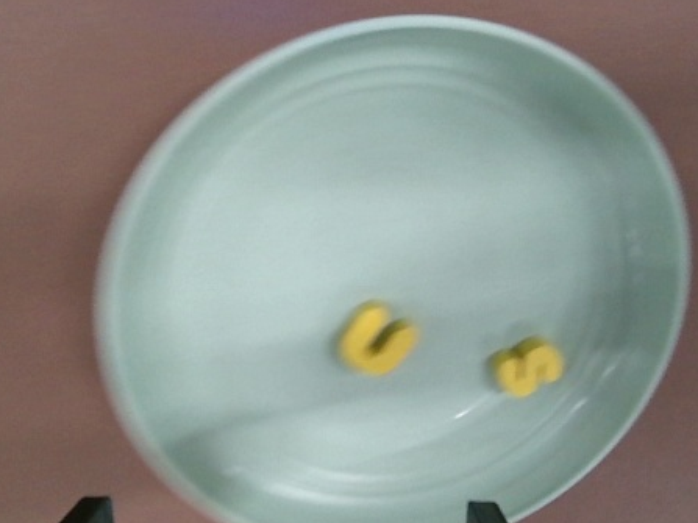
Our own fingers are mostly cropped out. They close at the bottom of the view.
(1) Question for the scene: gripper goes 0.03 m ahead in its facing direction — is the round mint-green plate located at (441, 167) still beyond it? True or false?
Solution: True.
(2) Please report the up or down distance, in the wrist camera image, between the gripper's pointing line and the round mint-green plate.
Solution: 0.097 m up.
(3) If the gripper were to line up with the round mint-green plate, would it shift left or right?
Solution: Right.
